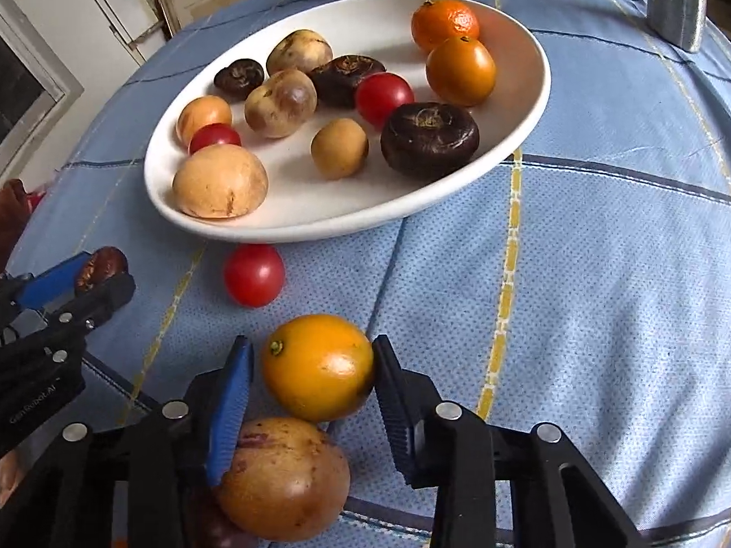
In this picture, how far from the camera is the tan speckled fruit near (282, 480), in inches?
3.1 inches
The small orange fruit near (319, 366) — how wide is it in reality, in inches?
1.4 inches
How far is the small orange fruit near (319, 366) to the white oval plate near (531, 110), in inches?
5.0 inches
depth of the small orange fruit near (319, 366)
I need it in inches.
3.9 inches
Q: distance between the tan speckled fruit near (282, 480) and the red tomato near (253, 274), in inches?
3.3 inches
